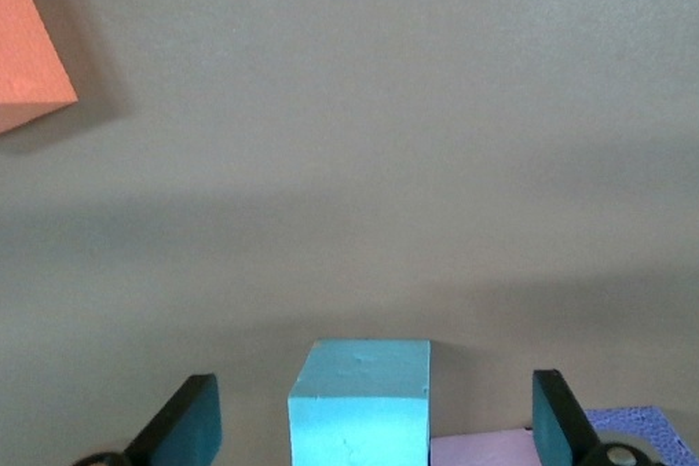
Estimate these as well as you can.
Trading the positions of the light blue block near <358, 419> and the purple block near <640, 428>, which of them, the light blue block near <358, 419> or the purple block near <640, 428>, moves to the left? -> the purple block
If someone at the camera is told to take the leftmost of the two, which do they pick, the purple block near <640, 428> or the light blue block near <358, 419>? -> the light blue block
